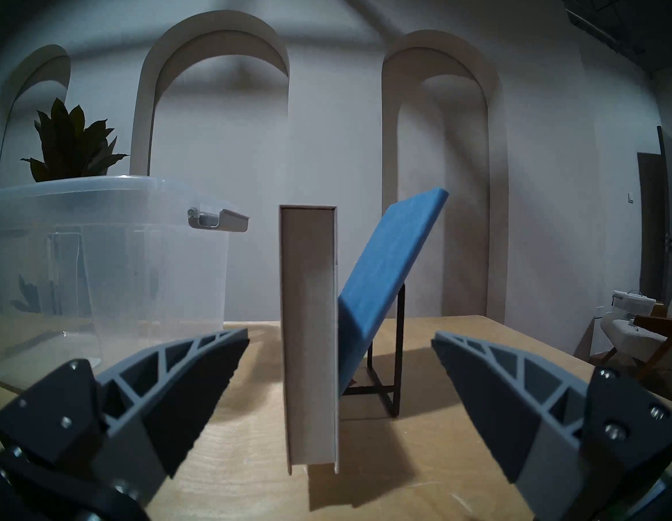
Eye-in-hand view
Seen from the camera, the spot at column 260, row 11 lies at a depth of 129 cm.
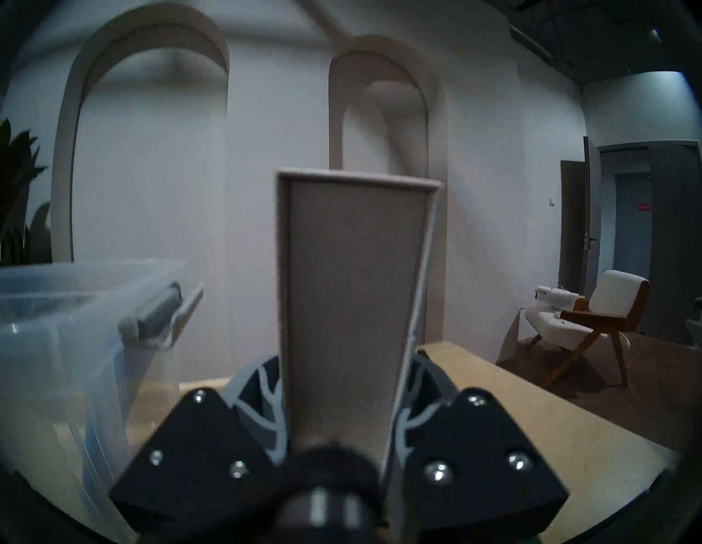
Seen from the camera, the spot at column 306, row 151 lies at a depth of 128 cm.
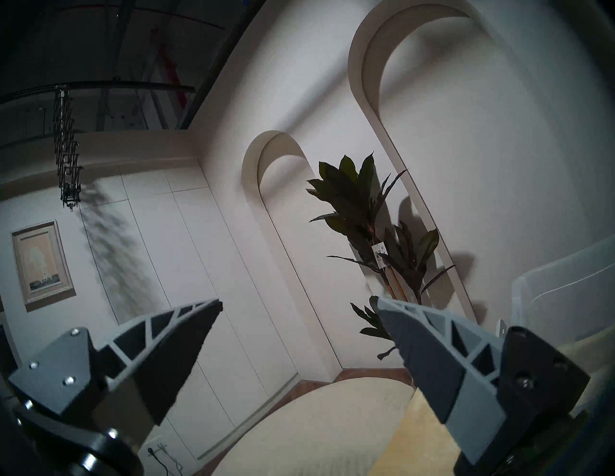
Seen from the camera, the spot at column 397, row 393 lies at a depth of 143 cm.
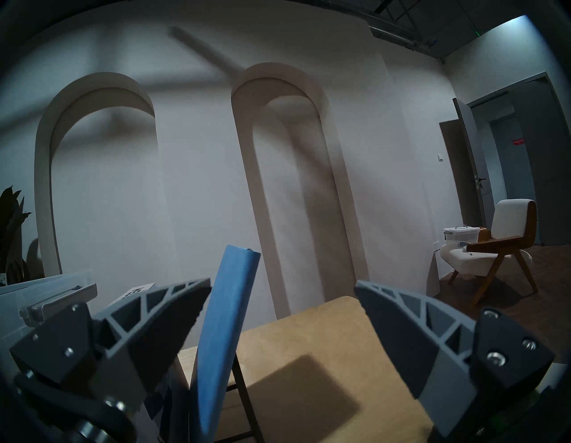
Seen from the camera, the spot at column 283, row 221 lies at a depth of 165 cm.
